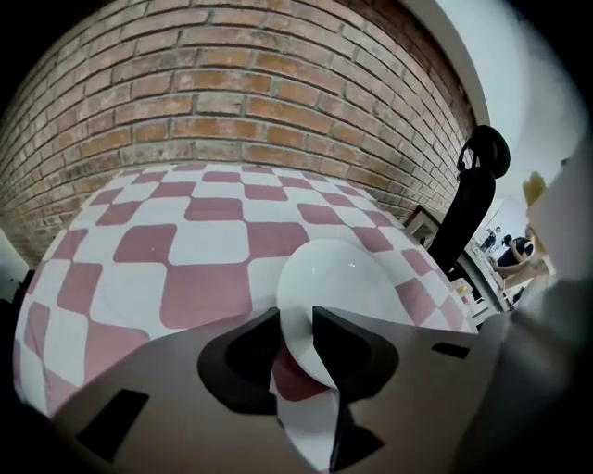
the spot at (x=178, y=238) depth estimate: 6 inches
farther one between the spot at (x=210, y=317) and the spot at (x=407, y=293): the spot at (x=407, y=293)
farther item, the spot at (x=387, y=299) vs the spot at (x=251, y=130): the spot at (x=251, y=130)
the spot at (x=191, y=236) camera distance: 6 inches
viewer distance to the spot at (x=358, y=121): 13 inches
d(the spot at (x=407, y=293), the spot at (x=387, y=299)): 2 inches
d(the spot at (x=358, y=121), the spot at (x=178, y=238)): 21 inches
